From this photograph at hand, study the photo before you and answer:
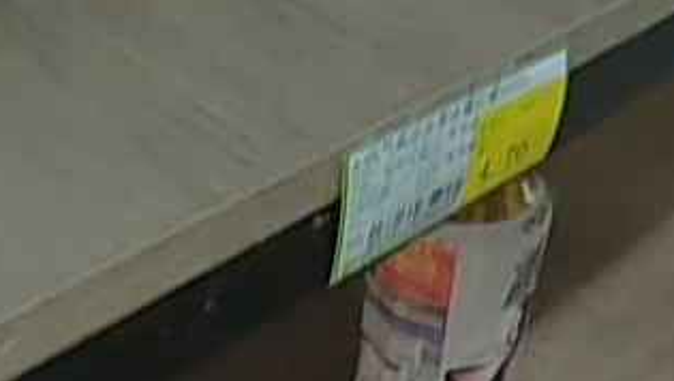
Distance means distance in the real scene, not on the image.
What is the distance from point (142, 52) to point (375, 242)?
7.1 centimetres

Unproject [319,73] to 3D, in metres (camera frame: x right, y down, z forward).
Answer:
(-0.004, -0.027, 0.281)

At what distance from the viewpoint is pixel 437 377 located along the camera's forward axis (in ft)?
1.887

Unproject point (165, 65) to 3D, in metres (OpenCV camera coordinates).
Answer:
(-0.039, -0.029, 0.278)

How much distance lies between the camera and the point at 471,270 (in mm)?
532

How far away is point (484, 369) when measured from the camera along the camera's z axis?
58.0 centimetres

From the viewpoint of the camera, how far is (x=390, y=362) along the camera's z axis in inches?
22.97

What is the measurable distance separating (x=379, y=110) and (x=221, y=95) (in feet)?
0.119

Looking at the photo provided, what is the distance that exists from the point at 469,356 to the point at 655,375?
0.175 meters

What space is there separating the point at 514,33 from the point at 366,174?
0.205ft

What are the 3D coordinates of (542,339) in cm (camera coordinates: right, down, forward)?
(12.0, 8.7, 71.7)

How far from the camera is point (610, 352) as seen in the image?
70.6 cm

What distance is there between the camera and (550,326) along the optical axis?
726mm

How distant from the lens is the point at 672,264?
785 mm

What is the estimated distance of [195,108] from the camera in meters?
0.270

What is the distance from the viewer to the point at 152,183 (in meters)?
0.248

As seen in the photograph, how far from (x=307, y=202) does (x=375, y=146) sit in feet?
0.070
